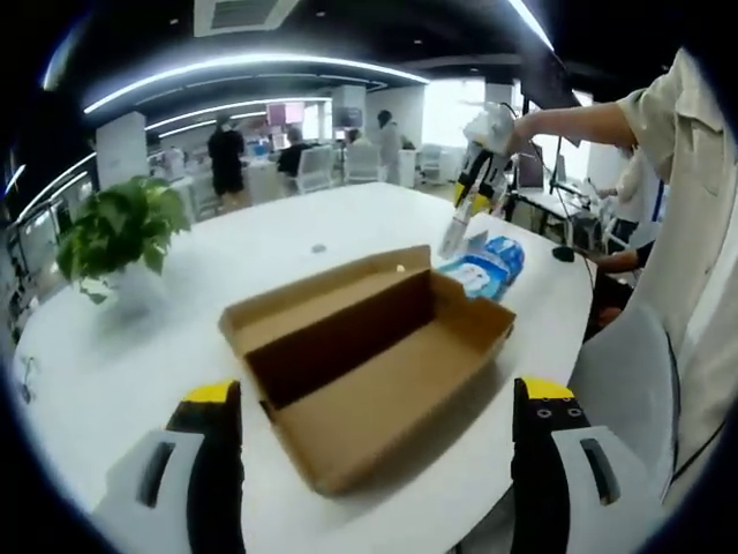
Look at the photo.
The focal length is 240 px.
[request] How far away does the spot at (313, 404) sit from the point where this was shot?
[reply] Approx. 26.0 cm
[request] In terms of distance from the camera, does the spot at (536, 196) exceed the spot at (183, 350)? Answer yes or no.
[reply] Yes
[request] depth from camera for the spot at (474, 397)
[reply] Approx. 27.1 cm
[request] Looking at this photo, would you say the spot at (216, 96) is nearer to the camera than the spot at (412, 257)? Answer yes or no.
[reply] No
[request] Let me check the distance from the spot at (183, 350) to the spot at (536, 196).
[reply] Approx. 126.7 cm
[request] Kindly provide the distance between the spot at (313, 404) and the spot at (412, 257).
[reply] Approx. 27.4 cm
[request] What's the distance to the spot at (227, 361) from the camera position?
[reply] Approx. 29.9 cm
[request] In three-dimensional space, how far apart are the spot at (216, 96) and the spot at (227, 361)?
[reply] Approx. 614.3 cm
